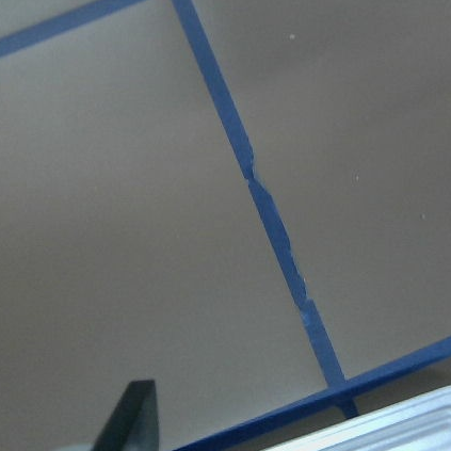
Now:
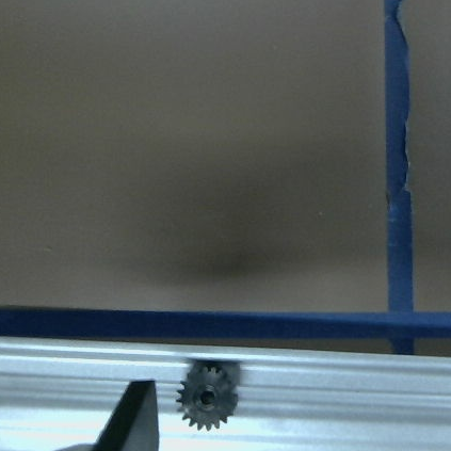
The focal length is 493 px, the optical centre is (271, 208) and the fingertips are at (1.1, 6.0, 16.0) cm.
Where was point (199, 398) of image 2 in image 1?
out of view
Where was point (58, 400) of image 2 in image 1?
out of view
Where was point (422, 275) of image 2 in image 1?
[342, 353]
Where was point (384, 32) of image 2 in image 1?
[250, 192]
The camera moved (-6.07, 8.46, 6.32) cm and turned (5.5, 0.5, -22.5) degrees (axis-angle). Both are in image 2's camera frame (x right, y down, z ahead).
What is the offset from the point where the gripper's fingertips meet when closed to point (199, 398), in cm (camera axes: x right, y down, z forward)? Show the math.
In image 1: out of view, so can't triangulate
Depth by eye: about 17.6 cm
Right of the camera = (x - centre x) * depth / focal length = (199 - 271) * 17.6 / 493 = -2.6 cm
Down from the camera = (y - centre y) * depth / focal length = (398 - 208) * 17.6 / 493 = 6.8 cm
Offset = (right, down, depth) - fingertips = (-2.6, 6.8, 17.6) - (1.1, 6.0, 16.0) = (-3.7, 0.8, 1.6) cm
If I closed now, would that point be between the fingertips? no
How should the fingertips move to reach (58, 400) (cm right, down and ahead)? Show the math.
In image 1: out of view, so can't triangulate
Depth by eye: about 18.2 cm
Right of the camera = (x - centre x) * depth / focal length = (58 - 271) * 18.2 / 493 = -7.9 cm
Down from the camera = (y - centre y) * depth / focal length = (400 - 208) * 18.2 / 493 = 7.1 cm
Offset = (right, down, depth) - fingertips = (-7.9, 7.1, 18.2) - (1.1, 6.0, 16.0) = (-9.0, 1.1, 2.2) cm
If I closed now, would that point be between the fingertips? no
